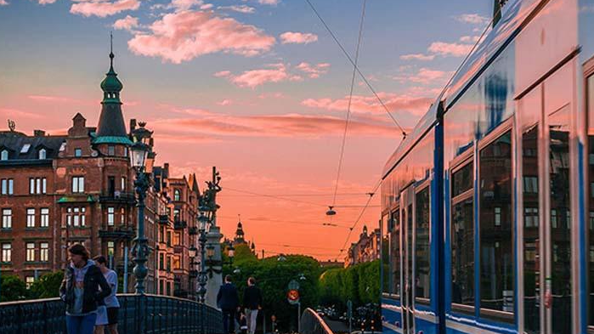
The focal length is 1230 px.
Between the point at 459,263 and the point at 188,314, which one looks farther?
the point at 188,314

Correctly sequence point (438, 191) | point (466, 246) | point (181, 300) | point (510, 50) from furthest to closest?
point (181, 300) → point (438, 191) → point (466, 246) → point (510, 50)

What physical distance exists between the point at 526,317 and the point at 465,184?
3.02m

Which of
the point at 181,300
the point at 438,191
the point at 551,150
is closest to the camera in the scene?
the point at 551,150

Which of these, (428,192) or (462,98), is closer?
(462,98)

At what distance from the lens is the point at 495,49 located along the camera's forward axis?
9.22m

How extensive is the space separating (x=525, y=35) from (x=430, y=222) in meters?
5.15

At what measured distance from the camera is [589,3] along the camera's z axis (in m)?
6.15

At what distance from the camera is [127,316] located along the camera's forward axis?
25.2 m

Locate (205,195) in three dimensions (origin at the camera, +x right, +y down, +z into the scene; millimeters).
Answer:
(-4912, 1505, 66623)

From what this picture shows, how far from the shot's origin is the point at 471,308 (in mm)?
9975

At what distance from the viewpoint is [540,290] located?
23.5 ft

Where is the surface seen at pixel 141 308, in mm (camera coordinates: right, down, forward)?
(-3390, 3100, 27196)

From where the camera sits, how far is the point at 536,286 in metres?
7.27

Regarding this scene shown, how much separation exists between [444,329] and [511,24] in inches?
163

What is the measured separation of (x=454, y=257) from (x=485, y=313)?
1.93 m

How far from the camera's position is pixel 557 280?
670 cm

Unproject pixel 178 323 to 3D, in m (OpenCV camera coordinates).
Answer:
(-3.38, 4.48, 35.61)

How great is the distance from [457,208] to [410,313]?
13.4 ft

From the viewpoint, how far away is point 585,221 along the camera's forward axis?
6.11 meters

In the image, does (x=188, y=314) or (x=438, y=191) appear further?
(x=188, y=314)

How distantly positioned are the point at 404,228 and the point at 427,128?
99.8 inches

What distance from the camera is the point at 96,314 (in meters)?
16.1
